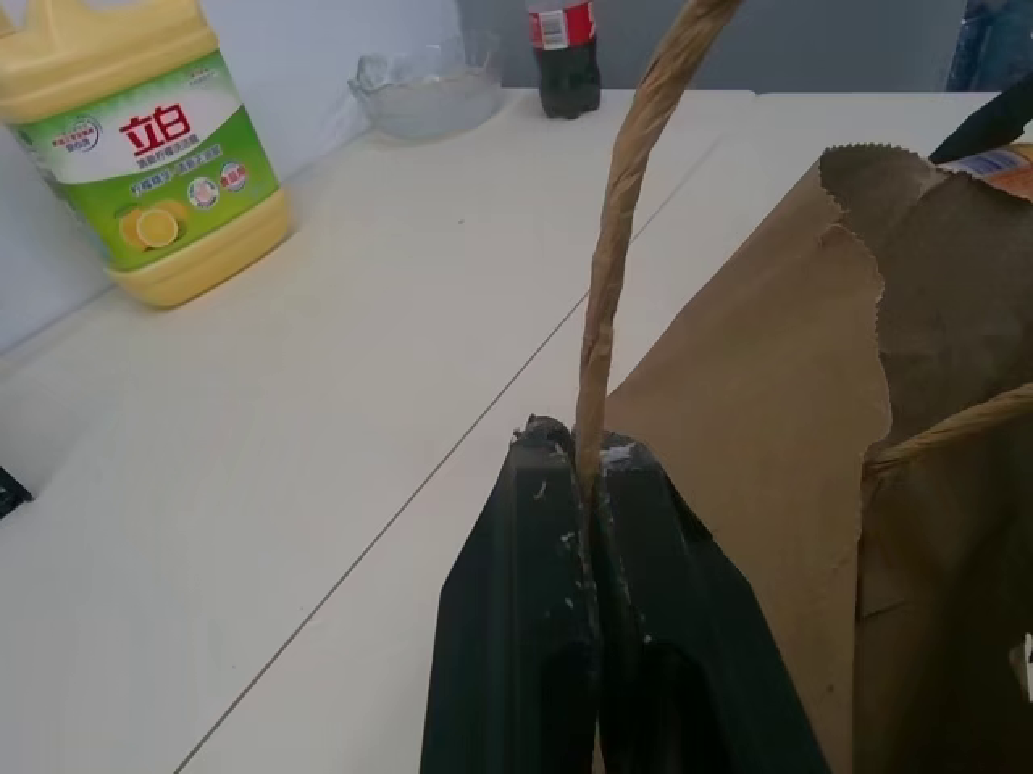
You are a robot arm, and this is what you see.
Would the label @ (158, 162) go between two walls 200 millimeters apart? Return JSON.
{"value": true}

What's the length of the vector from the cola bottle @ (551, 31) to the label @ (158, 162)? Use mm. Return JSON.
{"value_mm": 341}

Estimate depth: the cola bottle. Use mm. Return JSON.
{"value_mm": 556}

